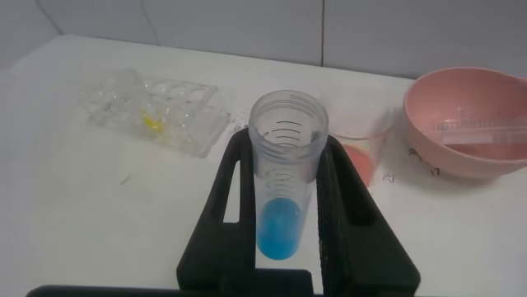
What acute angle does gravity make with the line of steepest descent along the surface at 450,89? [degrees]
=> 17°
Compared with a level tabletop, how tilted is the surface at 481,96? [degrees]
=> 68°
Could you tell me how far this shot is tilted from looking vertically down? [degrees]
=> 40°
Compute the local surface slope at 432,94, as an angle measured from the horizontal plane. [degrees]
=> 73°
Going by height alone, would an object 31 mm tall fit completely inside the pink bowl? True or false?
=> true
